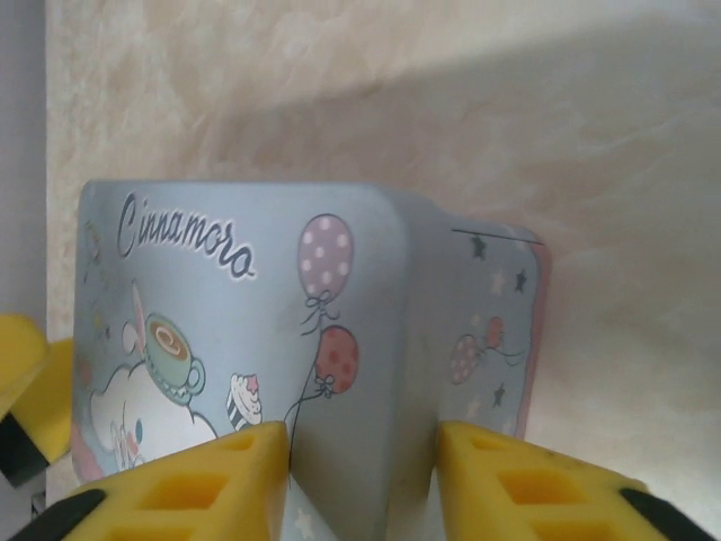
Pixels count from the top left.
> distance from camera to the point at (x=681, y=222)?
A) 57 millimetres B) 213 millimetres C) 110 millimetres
C
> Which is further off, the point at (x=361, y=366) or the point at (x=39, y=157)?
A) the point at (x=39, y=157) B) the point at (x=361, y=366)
A
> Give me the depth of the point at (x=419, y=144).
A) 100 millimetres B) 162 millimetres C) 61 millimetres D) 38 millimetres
B
